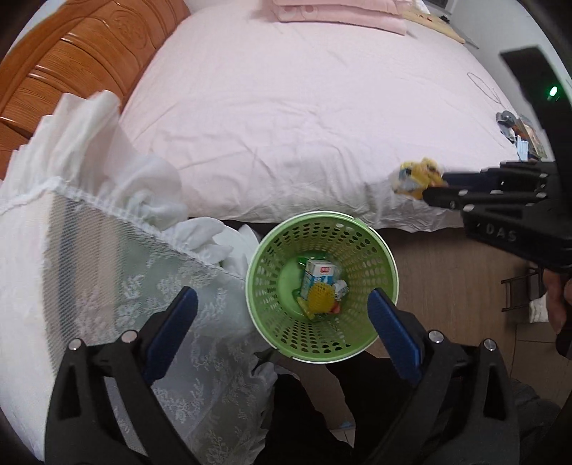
distance from camera to the pale pink cover at column 304, row 118?
A. 0.48 m
B. 0.34 m
Answer: A
Let me know the depth of the small carton at column 316, row 277.
A. 1.16 m
B. 5.21 m
C. 0.55 m
D. 2.46 m
Answer: C
The wrapper at column 418, row 177 nearer to the lens than the green perforated waste basket at column 379, row 250?
A. Yes
B. No
Answer: A
In terms of depth, which comes first from the camera: point column 96, row 292 or point column 131, row 73?
A. point column 96, row 292
B. point column 131, row 73
Answer: A
